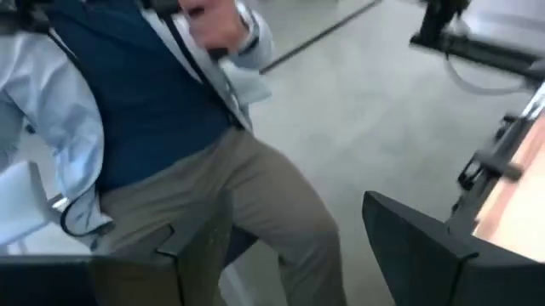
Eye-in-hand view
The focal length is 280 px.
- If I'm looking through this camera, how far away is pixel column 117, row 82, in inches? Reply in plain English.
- Pixel column 117, row 82 is at a depth of 21.4in.
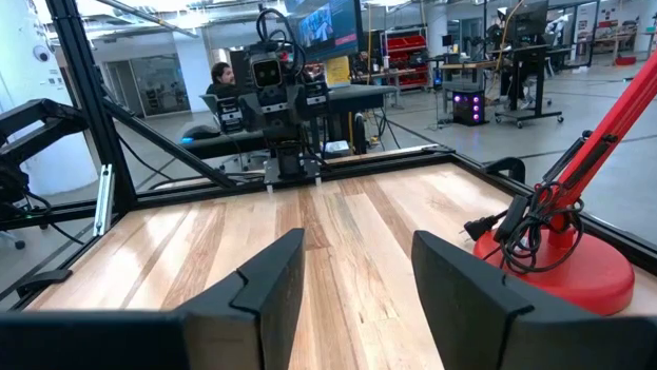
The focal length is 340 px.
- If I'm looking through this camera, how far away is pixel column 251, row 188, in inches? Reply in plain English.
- Pixel column 251, row 188 is at a depth of 30.0in.
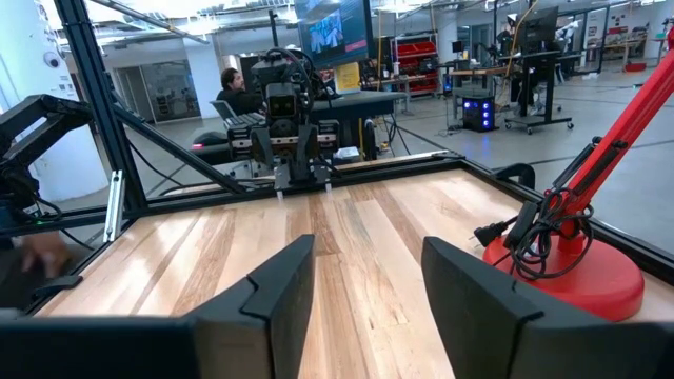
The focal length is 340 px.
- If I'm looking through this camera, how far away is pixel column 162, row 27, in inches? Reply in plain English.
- Pixel column 162, row 27 is at a depth of 185.8in.
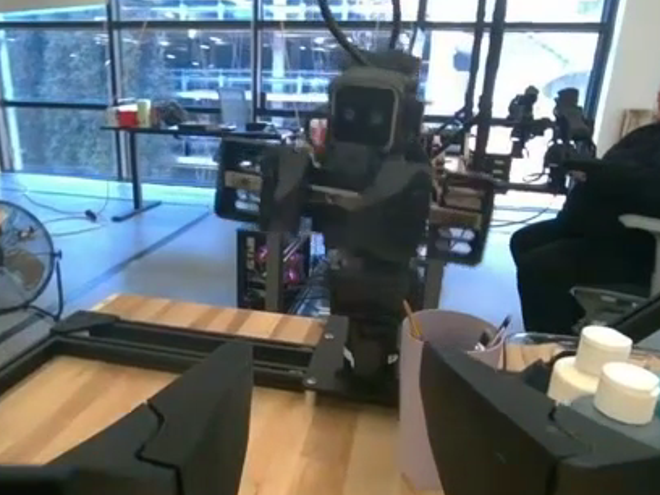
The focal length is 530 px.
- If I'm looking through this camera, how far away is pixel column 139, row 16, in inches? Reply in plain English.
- Pixel column 139, row 16 is at a depth of 180.1in.
